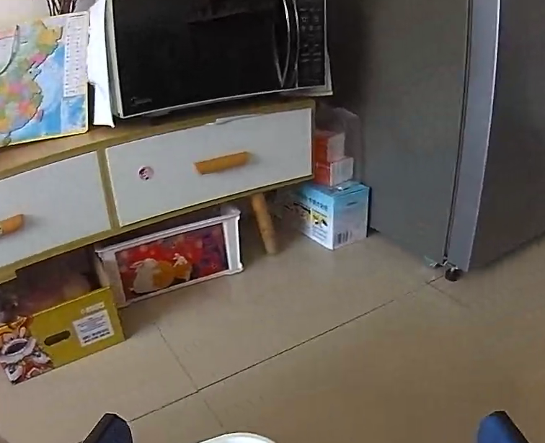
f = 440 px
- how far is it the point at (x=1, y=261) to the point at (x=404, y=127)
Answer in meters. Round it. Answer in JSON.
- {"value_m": 0.93}
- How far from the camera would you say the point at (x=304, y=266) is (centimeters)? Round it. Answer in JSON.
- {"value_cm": 111}
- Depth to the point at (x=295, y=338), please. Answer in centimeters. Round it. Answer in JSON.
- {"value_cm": 87}
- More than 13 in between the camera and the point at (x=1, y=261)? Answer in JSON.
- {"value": true}
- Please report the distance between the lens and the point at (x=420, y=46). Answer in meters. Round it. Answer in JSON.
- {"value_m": 0.91}
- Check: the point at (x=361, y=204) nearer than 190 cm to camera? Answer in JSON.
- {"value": true}
